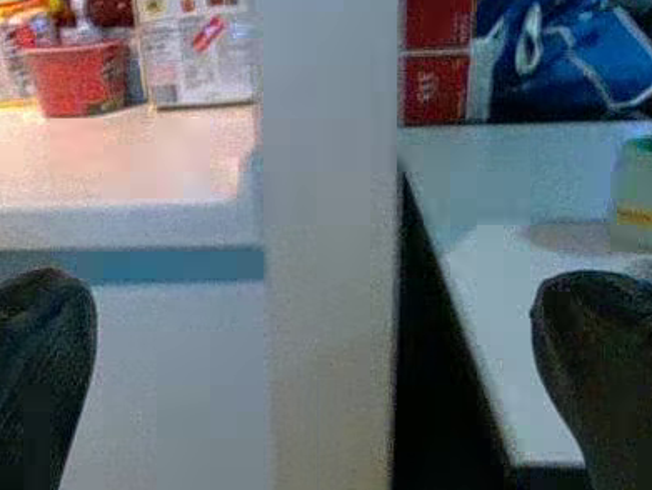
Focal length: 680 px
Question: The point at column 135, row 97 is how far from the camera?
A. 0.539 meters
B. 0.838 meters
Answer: B. 0.838 meters

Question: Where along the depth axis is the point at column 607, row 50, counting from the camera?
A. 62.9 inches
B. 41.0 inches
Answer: B. 41.0 inches

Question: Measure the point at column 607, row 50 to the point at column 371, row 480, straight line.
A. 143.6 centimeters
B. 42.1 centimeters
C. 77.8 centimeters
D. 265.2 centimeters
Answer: C. 77.8 centimeters

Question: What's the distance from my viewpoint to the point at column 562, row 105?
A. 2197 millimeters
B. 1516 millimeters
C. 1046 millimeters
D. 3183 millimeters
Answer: C. 1046 millimeters

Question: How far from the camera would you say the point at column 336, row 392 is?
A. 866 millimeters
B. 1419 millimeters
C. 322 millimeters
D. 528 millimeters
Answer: D. 528 millimeters

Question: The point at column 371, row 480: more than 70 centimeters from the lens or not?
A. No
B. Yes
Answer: A. No

